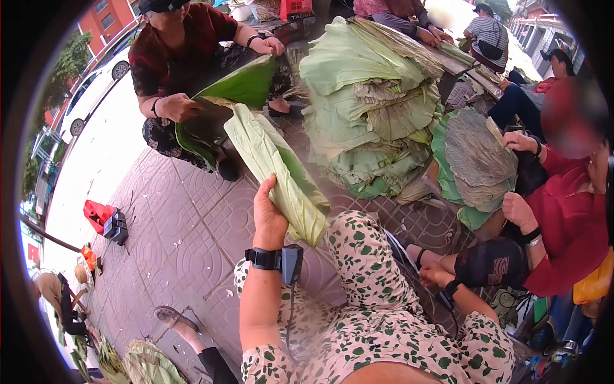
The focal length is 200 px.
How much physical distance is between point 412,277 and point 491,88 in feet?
4.519

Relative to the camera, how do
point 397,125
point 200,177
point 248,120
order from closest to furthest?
point 248,120 < point 397,125 < point 200,177

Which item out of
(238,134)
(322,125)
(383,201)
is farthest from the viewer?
(383,201)

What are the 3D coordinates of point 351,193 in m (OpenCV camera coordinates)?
(0.128, -0.031, 0.848)

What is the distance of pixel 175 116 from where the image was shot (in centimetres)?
43.1

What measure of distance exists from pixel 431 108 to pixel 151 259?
149.9 cm

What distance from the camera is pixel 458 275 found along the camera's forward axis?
1.386 feet

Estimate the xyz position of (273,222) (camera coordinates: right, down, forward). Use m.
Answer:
(-0.085, 0.038, 0.339)

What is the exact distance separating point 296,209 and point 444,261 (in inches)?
19.69

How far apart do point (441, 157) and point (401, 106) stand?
0.194m

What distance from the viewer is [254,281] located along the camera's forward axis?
0.314m

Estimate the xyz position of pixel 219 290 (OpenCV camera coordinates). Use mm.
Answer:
(-448, 394, 722)

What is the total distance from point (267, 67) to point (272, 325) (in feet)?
2.377

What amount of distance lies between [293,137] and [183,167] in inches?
27.67

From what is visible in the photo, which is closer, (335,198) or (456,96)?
(335,198)

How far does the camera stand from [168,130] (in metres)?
0.517

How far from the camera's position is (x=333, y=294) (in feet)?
2.310

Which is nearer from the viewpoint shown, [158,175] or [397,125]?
[397,125]

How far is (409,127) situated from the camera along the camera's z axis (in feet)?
1.754

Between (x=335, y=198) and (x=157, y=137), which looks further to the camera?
(x=335, y=198)

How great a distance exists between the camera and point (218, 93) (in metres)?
0.519

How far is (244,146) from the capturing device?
387mm

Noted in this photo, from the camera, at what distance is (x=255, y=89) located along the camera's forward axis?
618mm
